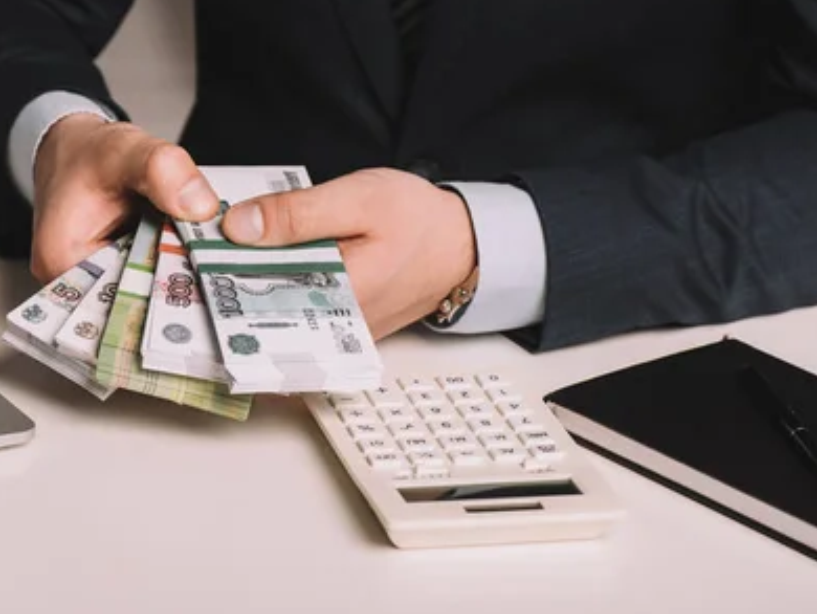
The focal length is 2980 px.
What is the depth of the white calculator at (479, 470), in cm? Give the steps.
Edge pixels: (304, 397), (614, 520)
Real span ≈ 15.0 cm
Span in the image = √((614 − 304)² + (520 − 397)²) = 334 px
Depth = focal length × real span / span in the image = 2980 × 15.0 / 334 = 133.8 cm
